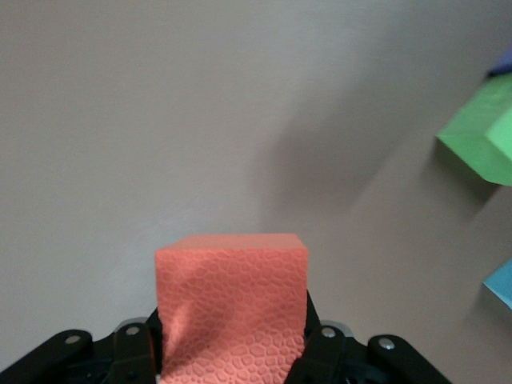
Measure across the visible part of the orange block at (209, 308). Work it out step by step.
Physical size: about 5.9 cm
Opposite edges: (158, 308), (306, 308)
Apparent size = 306 - 158 = 148 px
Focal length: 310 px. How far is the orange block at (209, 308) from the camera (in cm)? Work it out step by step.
Distance = focal length * physical size / apparent size = 310 * 5.9 / 148 = 12.4 cm
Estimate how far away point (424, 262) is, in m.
0.279
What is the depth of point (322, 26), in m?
0.247
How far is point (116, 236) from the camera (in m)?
0.291
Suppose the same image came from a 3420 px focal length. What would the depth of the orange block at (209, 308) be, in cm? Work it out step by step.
Distance = focal length * physical size / apparent size = 3420 * 5.9 / 148 = 136.3 cm
